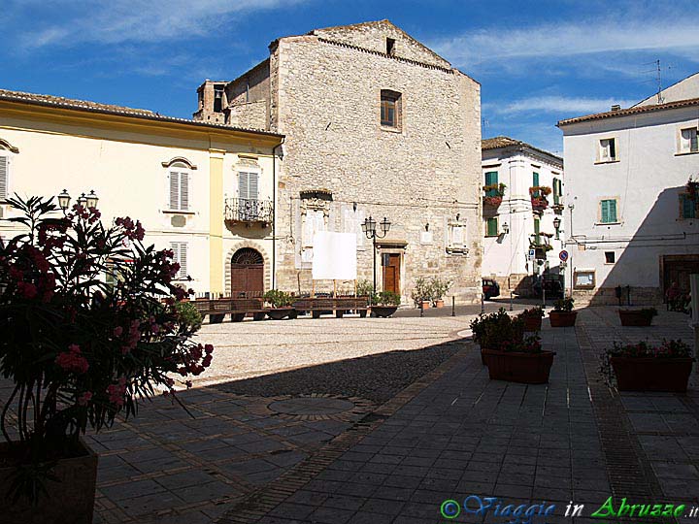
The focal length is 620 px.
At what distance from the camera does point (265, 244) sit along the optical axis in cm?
2430

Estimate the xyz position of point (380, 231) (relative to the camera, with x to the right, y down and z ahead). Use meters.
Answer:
(1.36, -1.36, 27.59)

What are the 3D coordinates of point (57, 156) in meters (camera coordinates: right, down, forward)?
(-9.58, -3.46, 20.36)

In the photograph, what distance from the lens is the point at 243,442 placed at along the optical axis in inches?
221

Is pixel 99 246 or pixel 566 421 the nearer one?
pixel 99 246

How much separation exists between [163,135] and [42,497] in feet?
67.3

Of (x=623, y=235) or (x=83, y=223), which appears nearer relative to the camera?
(x=83, y=223)

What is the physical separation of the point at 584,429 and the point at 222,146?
65.2 ft

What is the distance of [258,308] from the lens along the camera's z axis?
21.5 meters

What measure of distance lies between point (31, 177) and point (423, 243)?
16.5 m

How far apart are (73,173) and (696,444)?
19.9 m

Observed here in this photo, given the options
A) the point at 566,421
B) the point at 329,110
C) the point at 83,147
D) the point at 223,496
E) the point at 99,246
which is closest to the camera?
the point at 99,246

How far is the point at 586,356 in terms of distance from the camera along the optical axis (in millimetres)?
10867

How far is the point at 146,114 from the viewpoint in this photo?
75.8 ft

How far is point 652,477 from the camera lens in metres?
4.42

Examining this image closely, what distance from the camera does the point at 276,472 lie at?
4766 millimetres

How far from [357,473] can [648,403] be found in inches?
157

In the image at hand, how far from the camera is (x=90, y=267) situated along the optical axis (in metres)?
3.51

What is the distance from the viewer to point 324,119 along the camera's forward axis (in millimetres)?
26344

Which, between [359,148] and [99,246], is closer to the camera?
[99,246]

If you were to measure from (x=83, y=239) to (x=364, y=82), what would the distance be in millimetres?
25383

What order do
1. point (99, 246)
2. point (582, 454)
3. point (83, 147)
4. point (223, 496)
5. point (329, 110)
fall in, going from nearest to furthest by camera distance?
point (99, 246), point (223, 496), point (582, 454), point (83, 147), point (329, 110)

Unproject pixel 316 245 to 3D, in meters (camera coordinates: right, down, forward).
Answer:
(-1.38, -0.66, 25.56)
